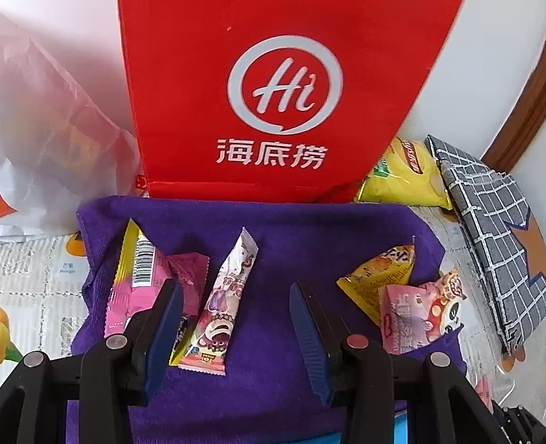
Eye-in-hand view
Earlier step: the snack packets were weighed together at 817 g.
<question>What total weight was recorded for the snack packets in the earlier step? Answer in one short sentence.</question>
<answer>The snack packets weighed 817 g in total.</answer>
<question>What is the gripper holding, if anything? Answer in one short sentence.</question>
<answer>The gripper is not holding anything.</answer>
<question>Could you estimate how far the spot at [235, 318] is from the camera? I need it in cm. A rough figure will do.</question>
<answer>24 cm.</answer>
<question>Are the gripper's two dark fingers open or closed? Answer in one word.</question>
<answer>Open</answer>
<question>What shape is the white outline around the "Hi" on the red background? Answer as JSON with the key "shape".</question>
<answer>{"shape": "circle"}</answer>
